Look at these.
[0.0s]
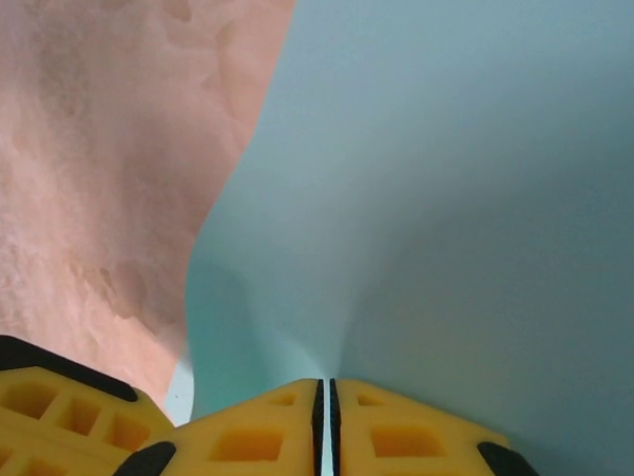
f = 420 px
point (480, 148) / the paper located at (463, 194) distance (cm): 0.8
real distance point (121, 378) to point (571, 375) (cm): 18.8
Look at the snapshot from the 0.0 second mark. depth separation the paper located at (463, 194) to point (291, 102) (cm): 2.1
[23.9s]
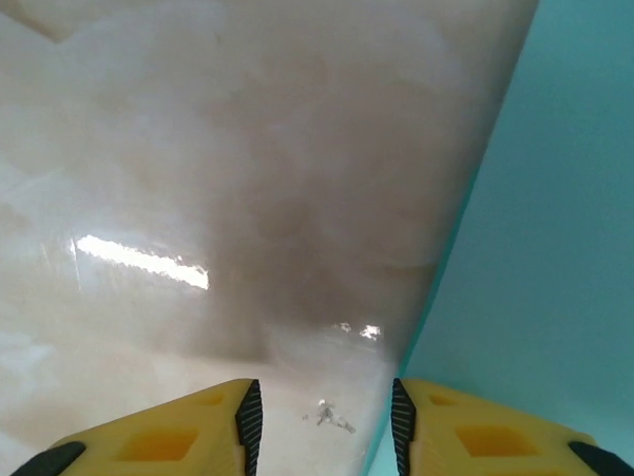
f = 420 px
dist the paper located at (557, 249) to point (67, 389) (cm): 12.8
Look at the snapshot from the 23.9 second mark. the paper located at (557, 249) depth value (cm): 9.0
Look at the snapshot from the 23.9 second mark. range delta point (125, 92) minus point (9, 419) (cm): -3.2
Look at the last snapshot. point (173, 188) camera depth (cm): 9.0
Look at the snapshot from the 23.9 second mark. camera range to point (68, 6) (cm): 7.9
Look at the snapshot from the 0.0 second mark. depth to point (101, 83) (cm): 15.1
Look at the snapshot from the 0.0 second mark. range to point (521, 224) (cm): 6.8
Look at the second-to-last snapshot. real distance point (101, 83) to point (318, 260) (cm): 11.3
